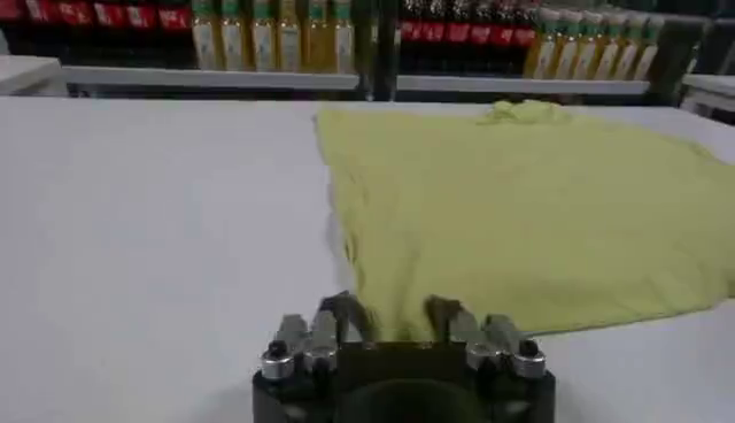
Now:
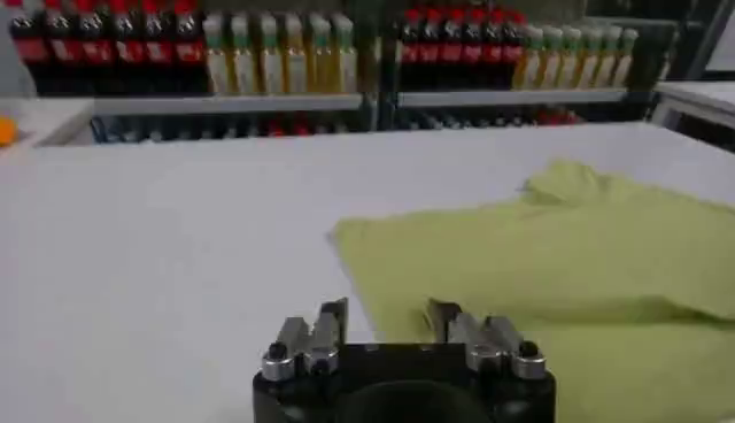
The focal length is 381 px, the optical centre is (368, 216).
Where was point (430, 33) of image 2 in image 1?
[434, 11]
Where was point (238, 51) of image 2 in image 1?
[226, 20]
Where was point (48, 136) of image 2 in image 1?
out of view
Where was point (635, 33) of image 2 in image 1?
[662, 21]
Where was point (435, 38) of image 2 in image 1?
[441, 16]
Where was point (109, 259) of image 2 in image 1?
out of view
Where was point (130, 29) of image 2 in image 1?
out of view
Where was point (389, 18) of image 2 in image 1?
out of view
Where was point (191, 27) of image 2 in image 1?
out of view
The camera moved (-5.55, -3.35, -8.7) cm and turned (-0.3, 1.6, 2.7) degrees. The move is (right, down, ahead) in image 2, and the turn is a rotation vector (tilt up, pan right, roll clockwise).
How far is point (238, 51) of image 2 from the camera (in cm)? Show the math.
Same point in image 1: (226, 20)
Lens distortion: small
Without the rotation = (226, 20) rotated by (0.3, -1.6, -2.7) degrees = (204, 23)
Shift in x = 204 - 238 = -34 px
Pixels from centre = 204 - 368 = -164 px
Depth = (focal length * move right - pixels from centre * move ahead) / shift = (381 * (-5.55) - (-164) * (-8.7)) / (-34) = (-2114.55 - 1426.8) / (-34) = -3541.35 / (-34) = 104.2 cm
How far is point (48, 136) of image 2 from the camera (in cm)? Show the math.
Same point in image 1: out of view, so can't triangulate
Estimated depth: about 61.7 cm
